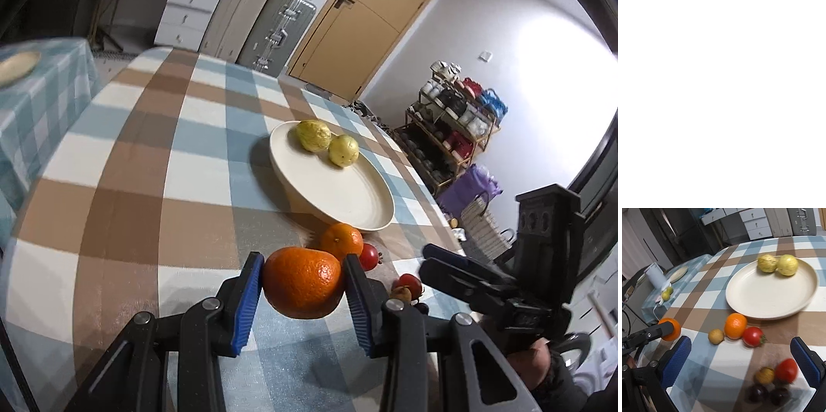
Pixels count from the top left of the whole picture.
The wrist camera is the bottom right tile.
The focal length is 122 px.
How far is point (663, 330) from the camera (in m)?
0.15
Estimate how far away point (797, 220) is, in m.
1.16
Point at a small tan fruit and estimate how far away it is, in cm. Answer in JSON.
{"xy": [716, 336], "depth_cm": 19.5}
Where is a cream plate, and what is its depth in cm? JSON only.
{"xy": [766, 296], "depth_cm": 24.3}
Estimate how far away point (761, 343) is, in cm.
17.5
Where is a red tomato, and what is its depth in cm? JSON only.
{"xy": [753, 336], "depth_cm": 17.1}
